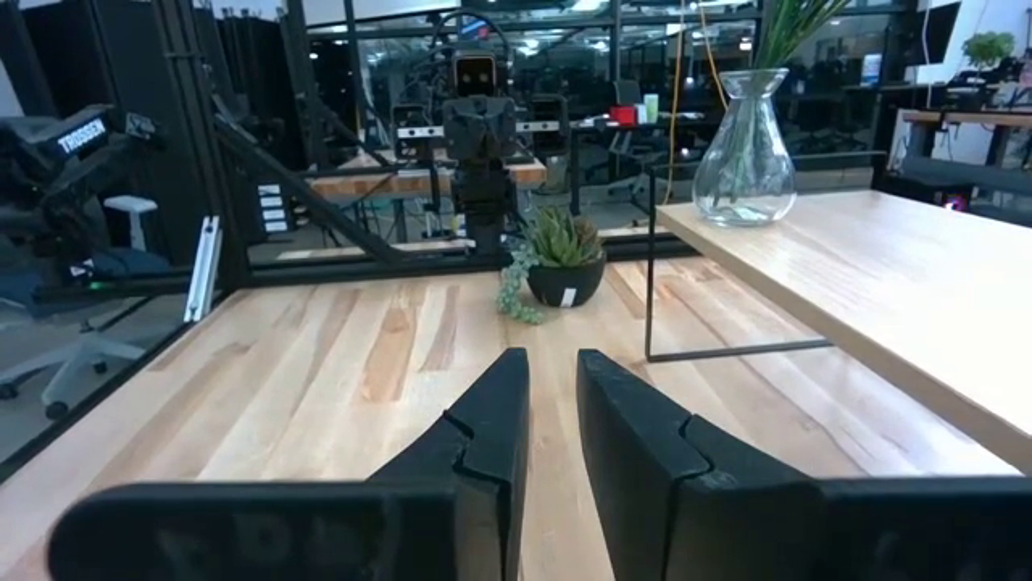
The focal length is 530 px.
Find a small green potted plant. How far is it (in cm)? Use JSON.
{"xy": [560, 257], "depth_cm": 57.5}
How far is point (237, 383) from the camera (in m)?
0.493
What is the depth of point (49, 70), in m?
2.788
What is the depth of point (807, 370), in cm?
45.9
